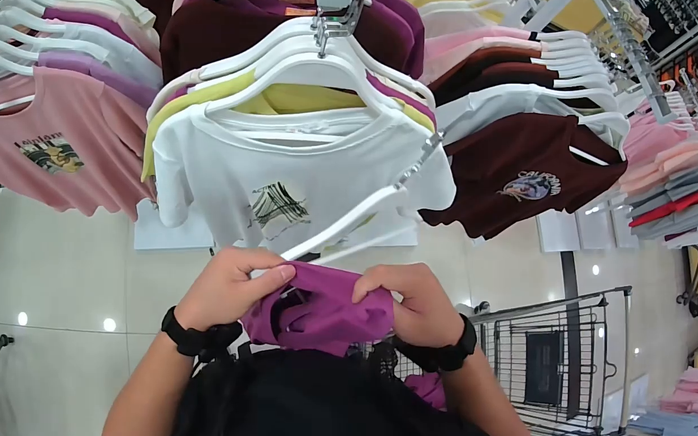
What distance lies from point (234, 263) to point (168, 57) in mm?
392

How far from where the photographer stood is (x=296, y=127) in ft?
1.409

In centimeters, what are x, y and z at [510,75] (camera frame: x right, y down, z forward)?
(29.4, -26.6, 55.1)

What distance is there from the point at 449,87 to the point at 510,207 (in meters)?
0.395

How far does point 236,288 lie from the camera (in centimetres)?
34.0

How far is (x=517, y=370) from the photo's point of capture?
3.565ft

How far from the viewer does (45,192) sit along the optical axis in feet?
2.089

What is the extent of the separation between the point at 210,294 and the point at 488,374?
0.329 m

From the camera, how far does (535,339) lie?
1035 millimetres

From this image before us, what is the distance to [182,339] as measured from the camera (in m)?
0.332

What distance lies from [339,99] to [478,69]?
32.1 cm

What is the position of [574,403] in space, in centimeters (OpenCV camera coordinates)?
(153.8, 119.9, 172.4)

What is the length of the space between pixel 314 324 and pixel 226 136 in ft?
0.807

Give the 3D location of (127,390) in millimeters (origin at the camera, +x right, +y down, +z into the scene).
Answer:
(-256, 193, 303)

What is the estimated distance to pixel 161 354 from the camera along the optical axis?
316 millimetres

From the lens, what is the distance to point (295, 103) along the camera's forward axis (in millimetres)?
408

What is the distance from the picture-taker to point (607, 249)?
6.749 feet
